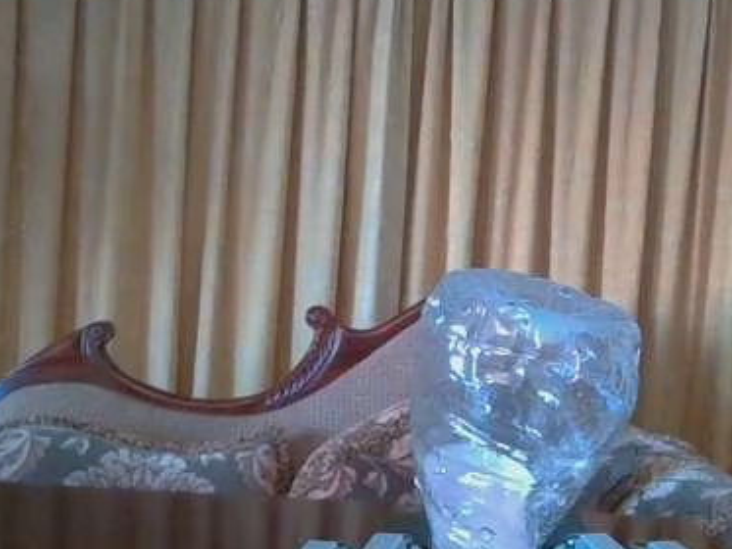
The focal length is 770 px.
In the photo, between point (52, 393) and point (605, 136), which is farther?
point (605, 136)

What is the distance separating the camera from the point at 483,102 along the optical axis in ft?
8.459

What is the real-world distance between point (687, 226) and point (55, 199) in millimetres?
2094

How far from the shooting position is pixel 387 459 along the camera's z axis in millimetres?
1734

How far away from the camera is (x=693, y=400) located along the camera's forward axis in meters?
2.577

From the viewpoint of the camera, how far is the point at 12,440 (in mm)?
1769

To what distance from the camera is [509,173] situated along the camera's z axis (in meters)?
2.591

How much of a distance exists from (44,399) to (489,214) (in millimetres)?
1461

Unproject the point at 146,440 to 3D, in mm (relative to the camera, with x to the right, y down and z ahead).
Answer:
(-524, 401, 1868)

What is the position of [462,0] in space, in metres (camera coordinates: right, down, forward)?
(0.321, -0.889, 2.582)

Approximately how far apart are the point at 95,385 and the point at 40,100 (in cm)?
105.4

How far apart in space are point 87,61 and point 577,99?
5.200ft

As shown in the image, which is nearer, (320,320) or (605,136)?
(320,320)

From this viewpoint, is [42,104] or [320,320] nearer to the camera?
[320,320]

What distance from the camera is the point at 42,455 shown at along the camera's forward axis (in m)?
1.748

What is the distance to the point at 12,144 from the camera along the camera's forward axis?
2.580 meters

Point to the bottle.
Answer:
(519, 428)

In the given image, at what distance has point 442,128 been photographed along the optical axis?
102.13 inches
